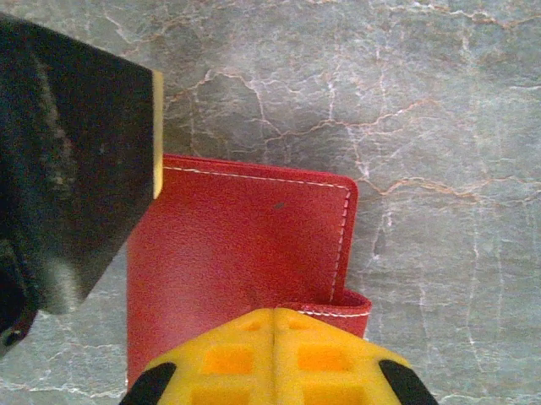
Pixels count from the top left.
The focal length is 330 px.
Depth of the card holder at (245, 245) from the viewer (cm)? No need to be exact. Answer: About 11 cm
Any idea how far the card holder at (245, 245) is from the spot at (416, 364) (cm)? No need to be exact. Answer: About 8 cm
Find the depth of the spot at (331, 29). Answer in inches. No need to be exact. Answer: About 4 in
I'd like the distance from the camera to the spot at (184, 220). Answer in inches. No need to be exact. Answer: About 4 in
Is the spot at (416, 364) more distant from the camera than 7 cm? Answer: Yes
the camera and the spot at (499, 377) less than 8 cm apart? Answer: No
